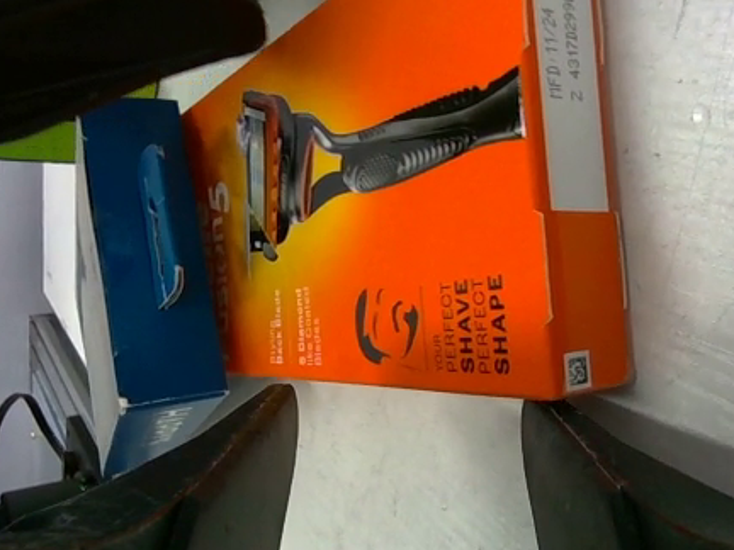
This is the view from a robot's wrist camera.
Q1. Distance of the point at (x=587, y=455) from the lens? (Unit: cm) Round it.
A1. The point at (x=587, y=455) sits about 10 cm away.

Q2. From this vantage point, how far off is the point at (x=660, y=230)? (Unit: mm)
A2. 124 mm, roughly.

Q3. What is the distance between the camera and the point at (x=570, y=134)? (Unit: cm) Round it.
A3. Maybe 12 cm.

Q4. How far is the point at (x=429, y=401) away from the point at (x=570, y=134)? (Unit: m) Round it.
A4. About 0.09 m apart.

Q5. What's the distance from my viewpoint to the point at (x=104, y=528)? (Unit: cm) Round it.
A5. About 7 cm from the camera.

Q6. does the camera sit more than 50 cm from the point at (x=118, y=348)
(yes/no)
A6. no

